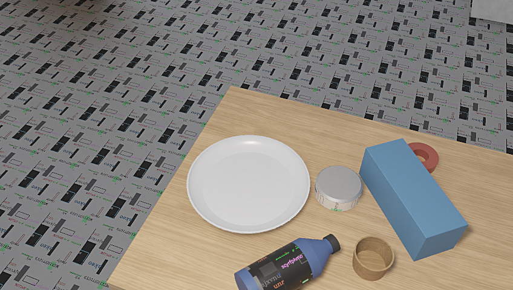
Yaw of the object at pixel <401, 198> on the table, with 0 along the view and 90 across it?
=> About 19 deg
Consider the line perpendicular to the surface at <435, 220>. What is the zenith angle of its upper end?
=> About 0 deg
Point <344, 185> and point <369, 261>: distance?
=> About 5 inches
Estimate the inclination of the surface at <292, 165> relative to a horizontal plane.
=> About 31 deg
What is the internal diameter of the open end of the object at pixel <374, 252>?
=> About 2 inches
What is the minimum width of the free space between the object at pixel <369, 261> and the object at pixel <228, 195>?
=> About 4 inches
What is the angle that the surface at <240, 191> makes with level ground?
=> About 0 deg
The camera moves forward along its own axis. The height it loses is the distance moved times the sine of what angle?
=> About 48 deg
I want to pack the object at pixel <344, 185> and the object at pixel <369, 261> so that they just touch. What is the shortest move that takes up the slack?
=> About 3 inches
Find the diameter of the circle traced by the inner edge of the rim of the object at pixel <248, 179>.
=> About 9 inches
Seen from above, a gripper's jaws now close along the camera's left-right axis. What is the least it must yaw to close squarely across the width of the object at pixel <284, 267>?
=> About 59 deg
